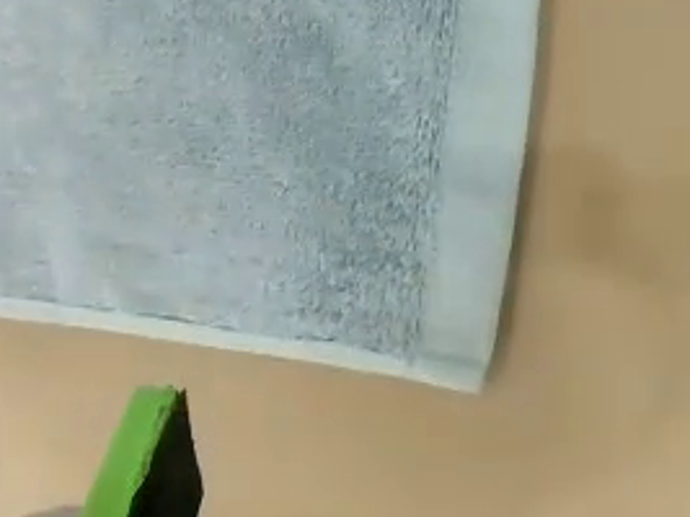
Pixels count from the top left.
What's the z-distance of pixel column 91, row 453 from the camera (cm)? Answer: approximately 27.3 cm
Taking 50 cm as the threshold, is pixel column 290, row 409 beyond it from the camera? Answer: no
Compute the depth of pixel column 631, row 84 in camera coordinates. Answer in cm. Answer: approximately 20.3 cm
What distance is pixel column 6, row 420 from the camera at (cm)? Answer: approximately 27.6 cm
